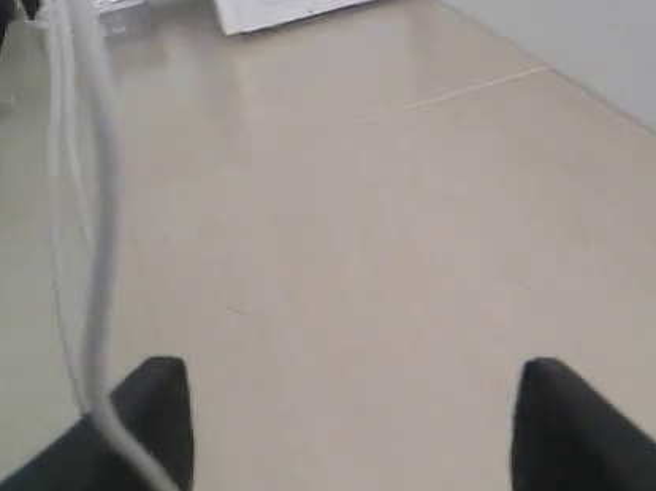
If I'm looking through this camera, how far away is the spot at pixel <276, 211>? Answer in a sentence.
That's 762 mm.
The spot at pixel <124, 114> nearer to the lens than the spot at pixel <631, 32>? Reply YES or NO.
NO
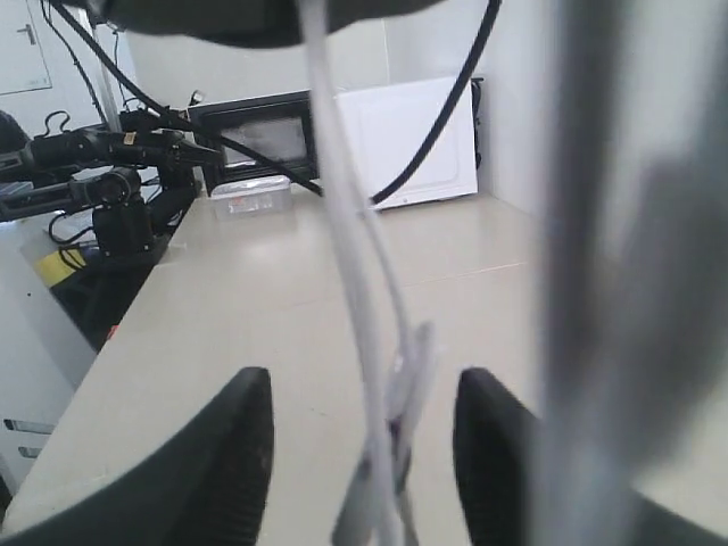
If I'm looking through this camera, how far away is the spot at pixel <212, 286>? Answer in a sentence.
That's 921 mm.
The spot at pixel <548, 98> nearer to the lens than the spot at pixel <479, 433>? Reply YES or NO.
NO
